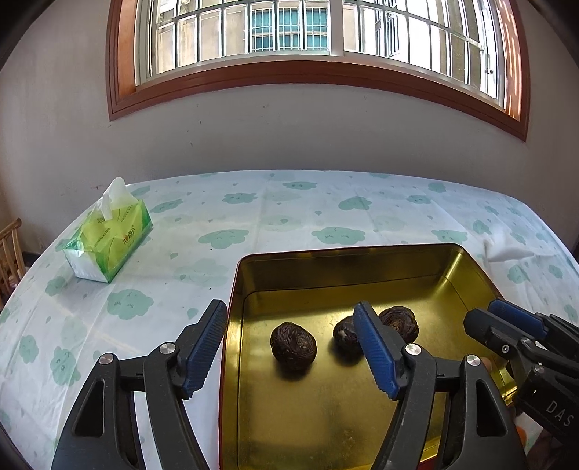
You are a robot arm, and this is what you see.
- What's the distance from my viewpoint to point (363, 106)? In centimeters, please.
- about 51.5 centimetres
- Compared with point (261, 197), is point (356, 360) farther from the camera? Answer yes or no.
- no
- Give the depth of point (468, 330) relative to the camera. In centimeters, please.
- about 10.1 centimetres
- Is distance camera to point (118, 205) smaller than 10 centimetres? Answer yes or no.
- no
